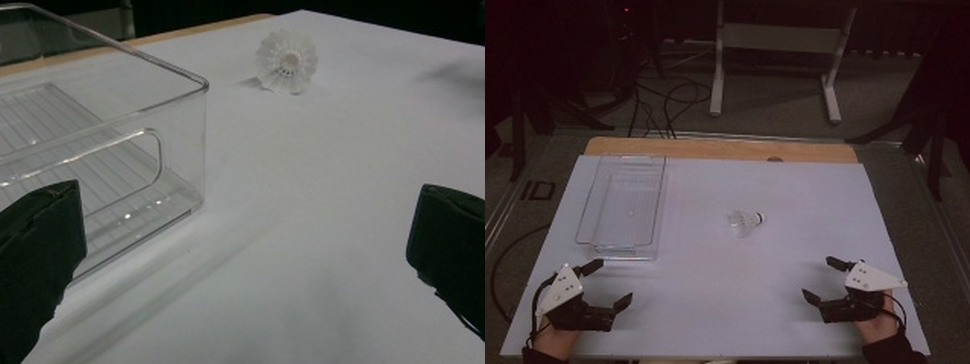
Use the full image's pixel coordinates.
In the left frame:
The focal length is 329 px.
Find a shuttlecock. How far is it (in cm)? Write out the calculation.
Location: (286, 61)
Opposite edges: (281, 91), (291, 31)
Size in the image = √((291 - 281)² + (91 - 31)²) = 61 px
Actual size ≈ 6.0 cm
Distance = focal length · actual size / size in the image = 329 · 6.0 / 61 = 32.4 cm
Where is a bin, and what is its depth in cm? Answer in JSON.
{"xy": [46, 152], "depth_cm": 11.6}
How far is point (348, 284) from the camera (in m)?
0.161
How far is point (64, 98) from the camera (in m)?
0.314
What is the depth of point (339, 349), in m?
0.137
